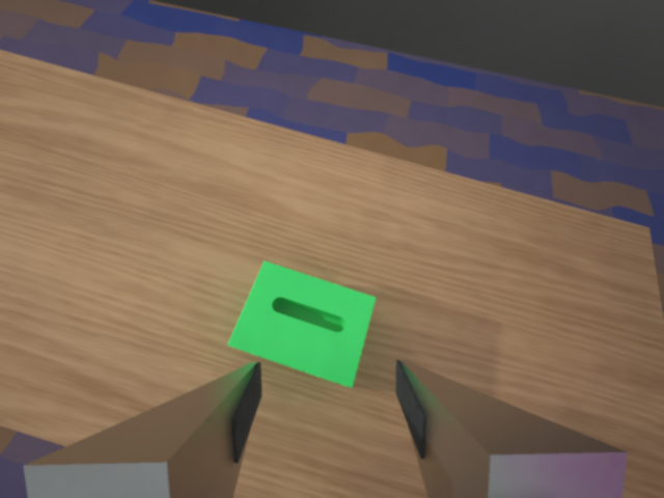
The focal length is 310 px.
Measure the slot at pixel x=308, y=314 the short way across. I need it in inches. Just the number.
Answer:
0.3
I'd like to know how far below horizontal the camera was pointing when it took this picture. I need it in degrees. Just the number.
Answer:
67
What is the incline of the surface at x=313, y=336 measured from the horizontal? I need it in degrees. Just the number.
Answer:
0
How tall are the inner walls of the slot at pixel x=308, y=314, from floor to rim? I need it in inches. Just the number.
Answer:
0.5
